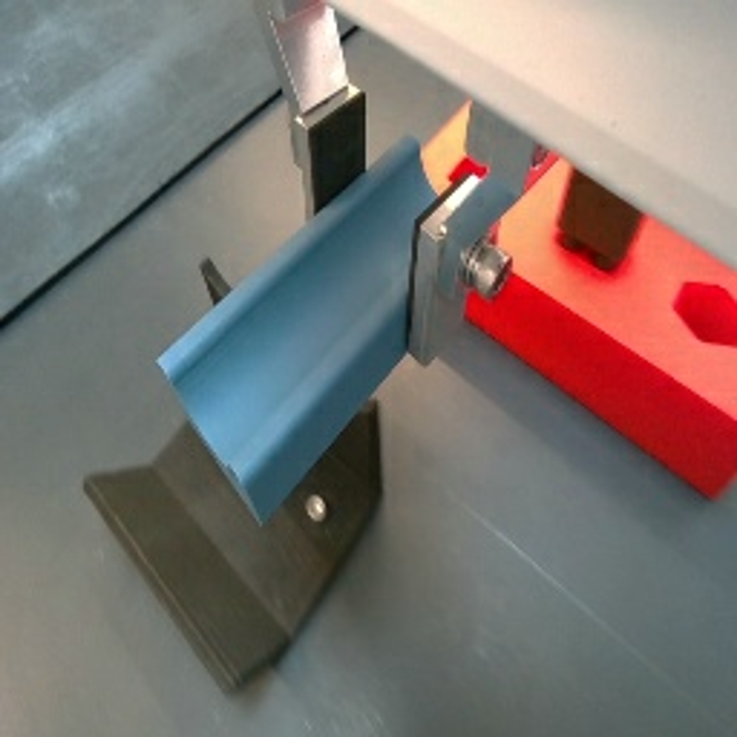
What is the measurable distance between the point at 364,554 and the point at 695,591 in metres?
0.168

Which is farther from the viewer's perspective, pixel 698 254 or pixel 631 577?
pixel 698 254

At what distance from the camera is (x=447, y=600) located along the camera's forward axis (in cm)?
23.1

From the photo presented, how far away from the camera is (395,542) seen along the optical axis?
0.247 meters

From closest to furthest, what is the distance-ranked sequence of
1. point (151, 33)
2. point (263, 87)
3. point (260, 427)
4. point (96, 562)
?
point (260, 427) < point (96, 562) < point (151, 33) < point (263, 87)

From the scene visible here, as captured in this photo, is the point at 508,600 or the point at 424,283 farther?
the point at 508,600

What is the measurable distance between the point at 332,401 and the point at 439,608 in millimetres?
137

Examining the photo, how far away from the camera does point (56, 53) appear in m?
0.360

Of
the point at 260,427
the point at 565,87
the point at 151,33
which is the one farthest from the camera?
the point at 151,33

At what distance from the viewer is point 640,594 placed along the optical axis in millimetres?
226

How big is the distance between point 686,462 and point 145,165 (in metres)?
0.428

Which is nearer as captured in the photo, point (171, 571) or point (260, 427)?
point (260, 427)

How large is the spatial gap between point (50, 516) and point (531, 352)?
30.5cm

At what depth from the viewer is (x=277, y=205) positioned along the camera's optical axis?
14.99 inches

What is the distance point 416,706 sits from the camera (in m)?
0.211

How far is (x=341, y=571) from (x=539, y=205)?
20.7 cm

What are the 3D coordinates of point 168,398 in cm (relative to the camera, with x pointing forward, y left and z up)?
(30.0, 12.9, -1.5)

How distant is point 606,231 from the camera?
242 mm

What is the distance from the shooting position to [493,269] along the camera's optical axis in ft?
0.390

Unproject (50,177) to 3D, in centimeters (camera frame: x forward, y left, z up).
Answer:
(35.3, 24.6, 11.4)

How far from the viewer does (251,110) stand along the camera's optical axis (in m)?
0.438

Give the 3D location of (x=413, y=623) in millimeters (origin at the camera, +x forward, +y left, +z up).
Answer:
(228, -27, -97)

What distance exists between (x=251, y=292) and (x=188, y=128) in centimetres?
33.8
